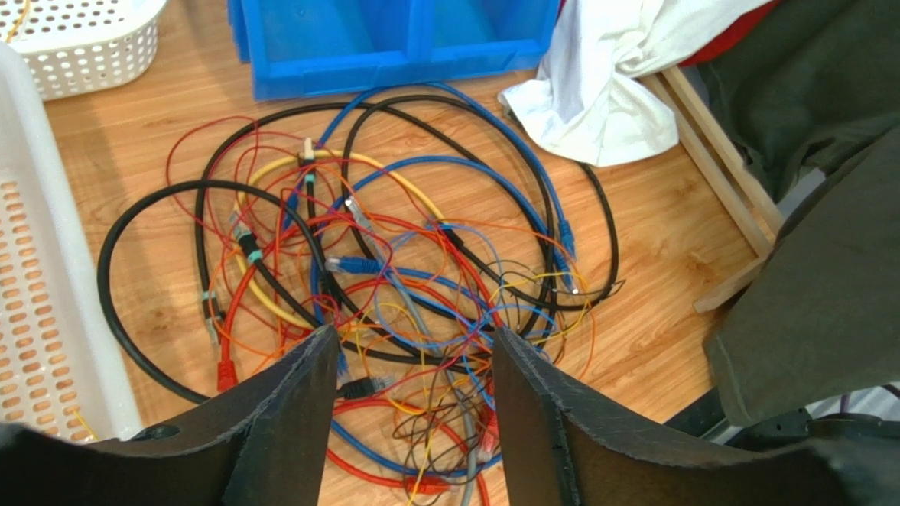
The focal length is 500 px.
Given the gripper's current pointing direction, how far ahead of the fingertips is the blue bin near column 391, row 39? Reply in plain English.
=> In the gripper's forward direction, the gap from the tips to the blue bin measures 40.2 cm.
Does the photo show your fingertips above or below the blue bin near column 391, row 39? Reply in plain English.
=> The fingertips appear below the blue bin near column 391, row 39 in the photo.
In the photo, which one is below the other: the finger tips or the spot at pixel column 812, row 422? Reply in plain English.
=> In the photo, the spot at pixel column 812, row 422 is below the finger tips.
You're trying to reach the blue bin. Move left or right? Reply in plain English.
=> With the gripper as reference, the blue bin sits to the left.
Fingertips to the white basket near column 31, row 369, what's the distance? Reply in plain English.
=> Distance from the claw tips to the white basket near column 31, row 369 is estimated at 33.9 cm.
